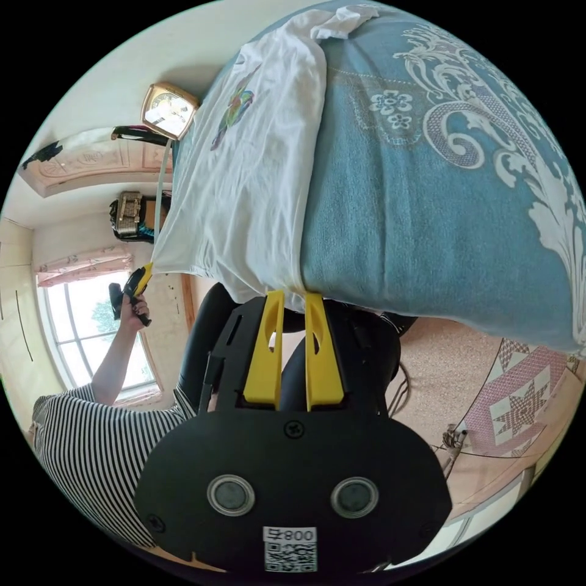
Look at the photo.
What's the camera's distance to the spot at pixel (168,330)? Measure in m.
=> About 2.509 m.
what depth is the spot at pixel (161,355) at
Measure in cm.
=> About 239.7 cm.
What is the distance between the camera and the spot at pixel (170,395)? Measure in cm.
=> About 247.9 cm.
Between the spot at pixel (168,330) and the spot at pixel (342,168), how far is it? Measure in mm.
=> About 3373 mm.
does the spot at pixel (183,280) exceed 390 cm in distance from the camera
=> No.
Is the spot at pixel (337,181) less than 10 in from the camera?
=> Yes.
